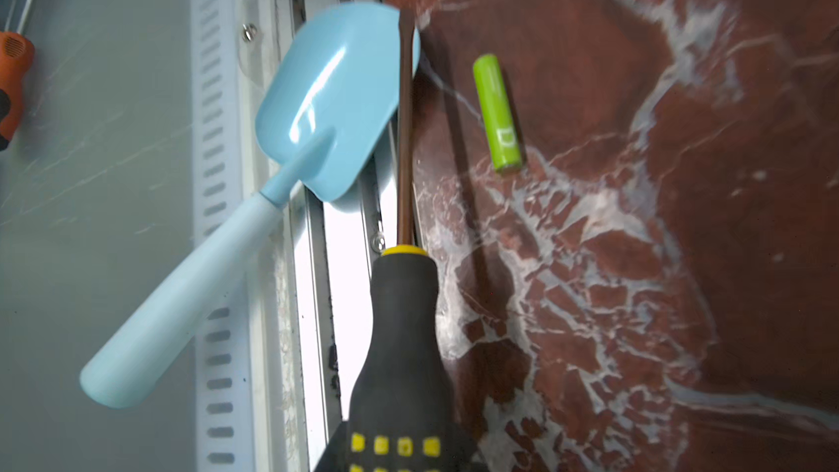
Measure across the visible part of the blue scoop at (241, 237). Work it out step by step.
Actual span ≈ 19.6 cm
Opposite edges: (135, 404), (390, 7)
Span in pixels = sqrt((390 - 135)^2 + (404 - 7)^2) = 472 px
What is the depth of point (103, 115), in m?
0.251
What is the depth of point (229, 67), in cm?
20.2
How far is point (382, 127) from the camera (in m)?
0.147
